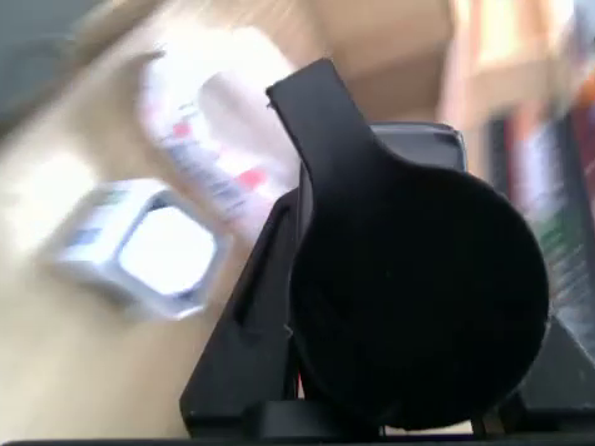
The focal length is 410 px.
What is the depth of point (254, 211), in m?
0.473
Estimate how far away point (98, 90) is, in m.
0.392
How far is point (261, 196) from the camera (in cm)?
44.9
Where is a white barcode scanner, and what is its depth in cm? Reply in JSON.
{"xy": [145, 249], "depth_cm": 35.6}
